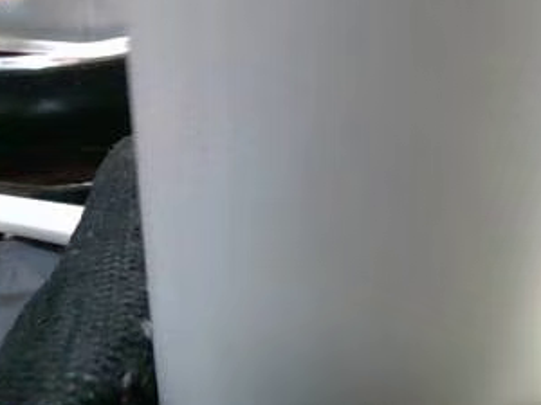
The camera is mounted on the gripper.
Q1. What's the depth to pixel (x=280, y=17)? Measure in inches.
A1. Roughly 2.0 inches from the viewpoint.

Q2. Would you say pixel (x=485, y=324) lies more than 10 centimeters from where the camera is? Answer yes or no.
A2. No

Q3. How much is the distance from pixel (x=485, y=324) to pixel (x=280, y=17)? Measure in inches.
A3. About 1.3 inches apart.

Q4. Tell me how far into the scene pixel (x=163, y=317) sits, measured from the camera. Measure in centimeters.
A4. Somewhere near 6.6 centimeters.

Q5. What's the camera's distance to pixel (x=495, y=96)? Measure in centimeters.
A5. Roughly 5.3 centimeters.

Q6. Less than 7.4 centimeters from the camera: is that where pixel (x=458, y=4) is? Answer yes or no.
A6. Yes

